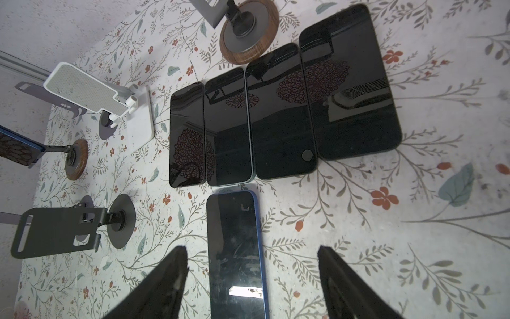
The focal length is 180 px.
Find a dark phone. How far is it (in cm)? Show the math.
Position in the image: (282, 134)
Edge pixels: (269, 52), (287, 175)
Size in pixels = √((287 − 269)² + (175 − 52)²) = 124 px
Actual size ≈ 14.5 cm
Distance from the camera = focal length × actual size / size in pixels = 180 × 14.5 / 124 = 21.0 cm
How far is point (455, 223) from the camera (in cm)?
13.5
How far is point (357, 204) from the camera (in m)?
0.165
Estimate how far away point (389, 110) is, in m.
0.158
